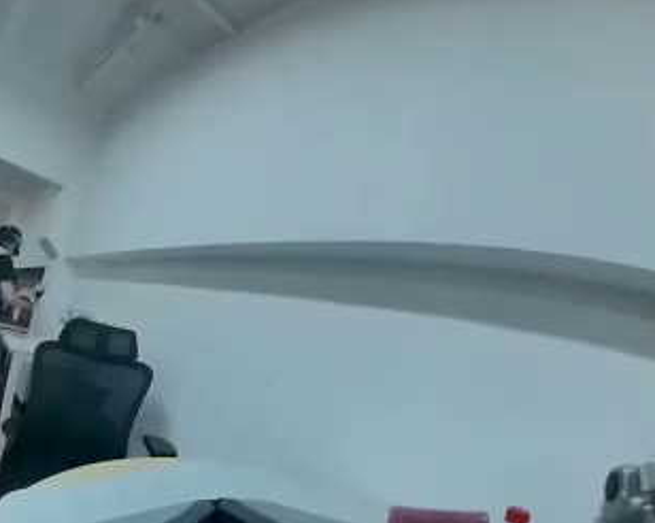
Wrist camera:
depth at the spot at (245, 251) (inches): 52.1
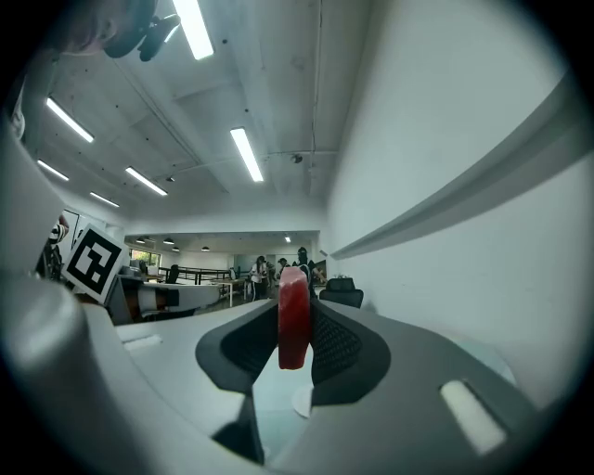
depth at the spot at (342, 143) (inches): 76.4
